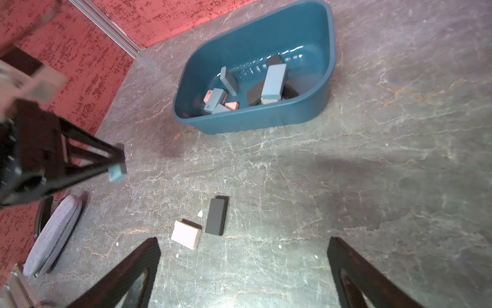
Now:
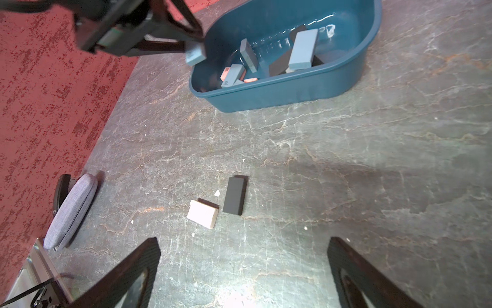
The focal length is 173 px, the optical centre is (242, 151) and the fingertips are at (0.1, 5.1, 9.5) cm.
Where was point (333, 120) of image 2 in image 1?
[303, 144]
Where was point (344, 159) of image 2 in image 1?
[312, 181]
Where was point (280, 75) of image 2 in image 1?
[255, 106]
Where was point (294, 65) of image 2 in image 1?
[266, 96]
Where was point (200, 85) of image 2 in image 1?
[183, 108]
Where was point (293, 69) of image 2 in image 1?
[265, 99]
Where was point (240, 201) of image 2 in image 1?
[221, 221]
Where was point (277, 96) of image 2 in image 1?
[253, 122]
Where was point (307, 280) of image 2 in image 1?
[281, 296]
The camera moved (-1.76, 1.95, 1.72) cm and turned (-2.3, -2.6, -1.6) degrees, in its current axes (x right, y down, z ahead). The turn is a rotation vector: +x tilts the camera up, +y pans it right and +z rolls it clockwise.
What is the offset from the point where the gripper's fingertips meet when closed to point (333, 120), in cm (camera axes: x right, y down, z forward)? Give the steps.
Same point in image 1: (303, 144)
Lens distortion: small
Without the rotation = (303, 144) rotated by (2.3, 2.6, 1.6) degrees = (312, 139)
Parallax in x = 312 - 333 = -21 px
Pixels from centre = 312 - 242 = 70 px
Depth = (focal length * move right - pixels from centre * move ahead) / parallax = (173 * (-1.76) - 70 * 1.72) / (-21) = (-304.48 - 120.4) / (-21) = -424.88 / (-21) = 20.2 cm
Right of the camera ≈ 10.6 cm
Down from the camera ≈ -3.4 cm
From the fingertips = (right, down, depth) - fingertips = (10.6, -3.4, 20.2) - (0.1, 5.1, 9.5) = (10.5, -8.5, 10.7) cm
If I closed now, would that point be between the fingertips? no
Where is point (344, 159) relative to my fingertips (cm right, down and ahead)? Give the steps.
Same point in image 1: (312, 181)
Lens distortion: small
Without the rotation = (312, 181) rotated by (2.3, 2.6, 1.6) degrees = (320, 176)
Parallax in x = 320 - 344 = -24 px
Pixels from centre = 320 - 242 = 78 px
Depth = (focal length * move right - pixels from centre * move ahead) / parallax = (173 * (-1.76) - 78 * 1.72) / (-24) = (-304.48 - 134.16) / (-24) = -438.64 / (-24) = 18.3 cm
Right of the camera = (x - centre x) * depth / focal length = (344 - 242) * 18.3 / 173 = 10.8 cm
Down from the camera = (y - centre y) * depth / focal length = (159 - 151) * 18.3 / 173 = 0.8 cm
From the fingertips = (right, down, depth) - fingertips = (10.8, 0.8, 18.3) - (0.1, 5.1, 9.5) = (10.7, -4.3, 8.8) cm
If I closed now, would that point be between the fingertips? no
